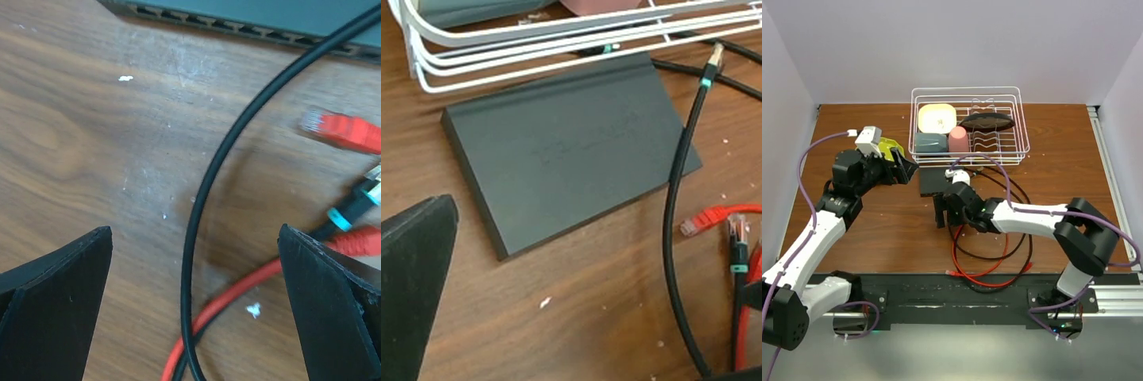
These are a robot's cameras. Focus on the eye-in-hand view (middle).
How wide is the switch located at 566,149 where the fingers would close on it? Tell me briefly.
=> The switch located at 566,149: about 9.8 centimeters.
